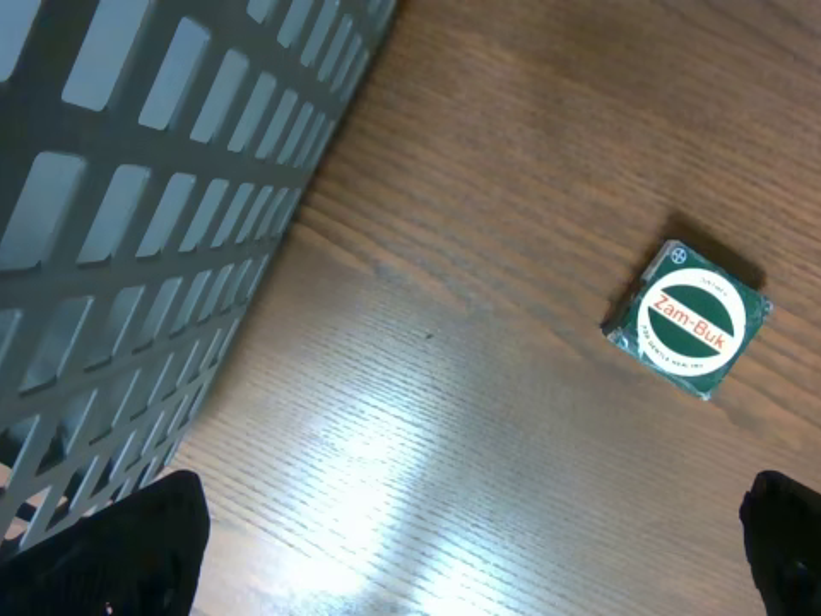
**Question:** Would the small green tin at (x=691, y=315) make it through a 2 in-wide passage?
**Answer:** no

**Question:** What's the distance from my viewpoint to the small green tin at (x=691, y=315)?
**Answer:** 28.6 cm

